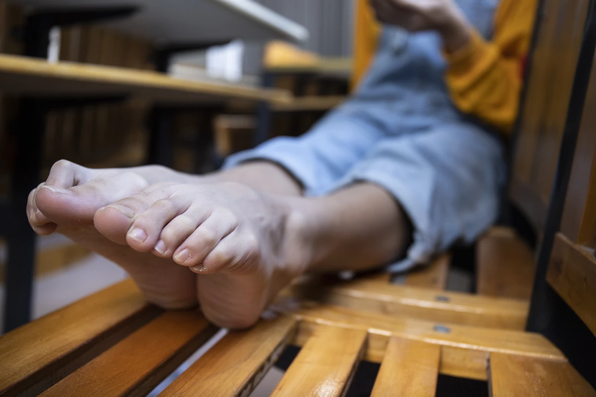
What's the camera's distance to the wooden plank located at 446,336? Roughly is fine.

Depth: 82 cm.

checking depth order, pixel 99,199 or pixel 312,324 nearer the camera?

pixel 99,199

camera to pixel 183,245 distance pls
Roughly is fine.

68 cm from the camera.

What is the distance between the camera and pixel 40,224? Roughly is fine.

Roughly 70 cm from the viewpoint.

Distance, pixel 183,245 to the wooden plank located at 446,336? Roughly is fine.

That's roughly 32 cm.

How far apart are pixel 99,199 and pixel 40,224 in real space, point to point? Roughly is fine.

~6 cm

